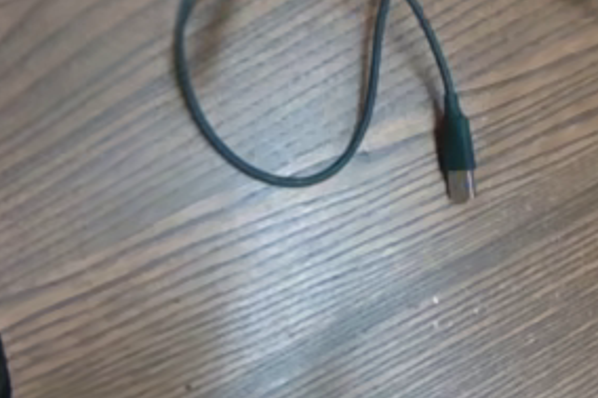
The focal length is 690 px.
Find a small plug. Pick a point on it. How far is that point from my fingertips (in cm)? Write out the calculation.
Where the fingertips would meet: at (351, 371), depth ≈ 9.5 cm
Small plug: at (455, 135), depth ≈ 32.8 cm
Ahead = object depth - fingertip depth = 32.8 - 9.5 = 23.3 cm
Right of the fingertips ≈ 4.8 cm
Down from the fingertips ≈ -3.1 cm
Distance = √(ahead² + right² + down²) = √(23.3² + 4.8² + (-3.1)²) = 24.0 cm
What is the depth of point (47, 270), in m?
0.284
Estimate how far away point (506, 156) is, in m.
0.336
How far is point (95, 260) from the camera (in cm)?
28.8
